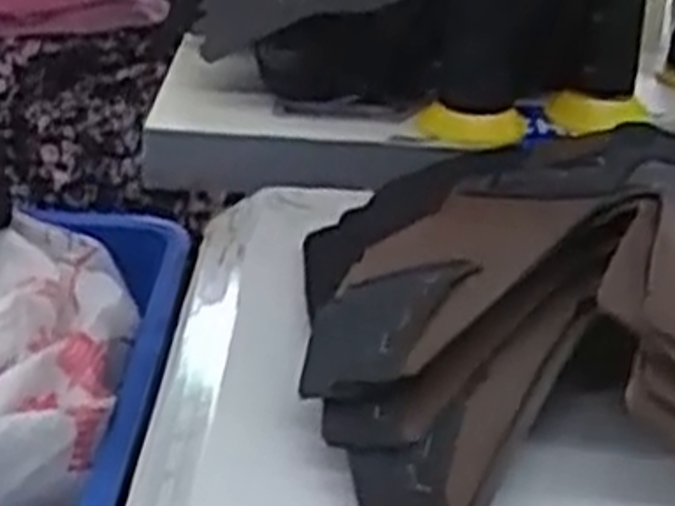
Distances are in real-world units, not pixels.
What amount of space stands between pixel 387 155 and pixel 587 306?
0.213 metres

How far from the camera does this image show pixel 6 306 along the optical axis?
759 mm

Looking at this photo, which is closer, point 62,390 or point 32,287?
point 62,390

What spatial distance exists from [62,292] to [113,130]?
0.316 meters

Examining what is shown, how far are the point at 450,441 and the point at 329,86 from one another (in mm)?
325

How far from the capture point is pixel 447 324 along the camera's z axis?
1.614 feet

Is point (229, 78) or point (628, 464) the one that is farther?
point (229, 78)

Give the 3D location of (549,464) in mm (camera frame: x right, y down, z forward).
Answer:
(80, 80, 487)

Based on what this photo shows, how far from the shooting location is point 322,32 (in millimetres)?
716

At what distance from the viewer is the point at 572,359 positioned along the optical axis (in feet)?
1.692

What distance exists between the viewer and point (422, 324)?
0.492 m

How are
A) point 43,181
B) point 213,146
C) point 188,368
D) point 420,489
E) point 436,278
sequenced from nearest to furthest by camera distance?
1. point 420,489
2. point 436,278
3. point 188,368
4. point 213,146
5. point 43,181

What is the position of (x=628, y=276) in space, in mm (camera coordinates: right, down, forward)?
(106, 9, 475)

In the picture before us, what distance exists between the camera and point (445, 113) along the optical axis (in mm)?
723

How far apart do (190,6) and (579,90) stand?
0.778 feet

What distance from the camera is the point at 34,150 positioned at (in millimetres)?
1099

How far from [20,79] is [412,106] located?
19.25 inches

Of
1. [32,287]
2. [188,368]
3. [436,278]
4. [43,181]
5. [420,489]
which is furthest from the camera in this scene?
[43,181]

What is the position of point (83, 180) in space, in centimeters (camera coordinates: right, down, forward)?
(-22.0, -6.3, 111.6)

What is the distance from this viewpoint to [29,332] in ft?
2.491

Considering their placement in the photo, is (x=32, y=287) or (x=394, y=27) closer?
(x=394, y=27)

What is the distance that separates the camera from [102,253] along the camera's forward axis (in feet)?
2.916

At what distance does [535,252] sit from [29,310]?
14.57 inches
